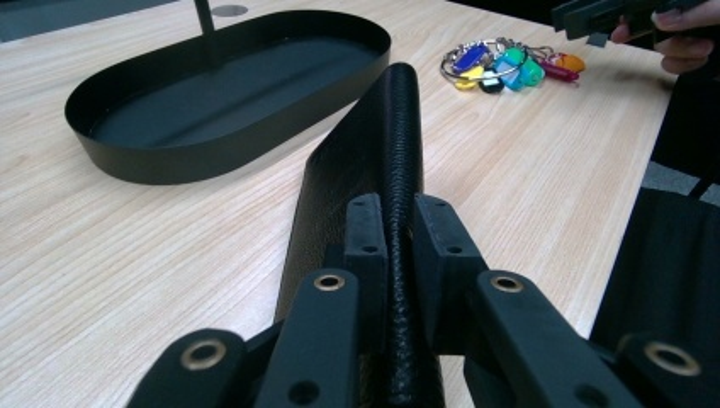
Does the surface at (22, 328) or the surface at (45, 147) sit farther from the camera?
surface at (45, 147)

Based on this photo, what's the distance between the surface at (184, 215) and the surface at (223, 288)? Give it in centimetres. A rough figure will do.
6

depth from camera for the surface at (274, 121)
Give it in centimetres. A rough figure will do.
27

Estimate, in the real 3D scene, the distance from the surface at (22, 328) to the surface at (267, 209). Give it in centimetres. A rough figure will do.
13

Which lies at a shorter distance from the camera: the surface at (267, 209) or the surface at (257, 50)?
surface at (267, 209)

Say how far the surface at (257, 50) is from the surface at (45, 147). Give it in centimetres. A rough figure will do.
22

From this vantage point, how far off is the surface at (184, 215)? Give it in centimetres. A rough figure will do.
23

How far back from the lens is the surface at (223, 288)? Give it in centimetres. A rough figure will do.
19

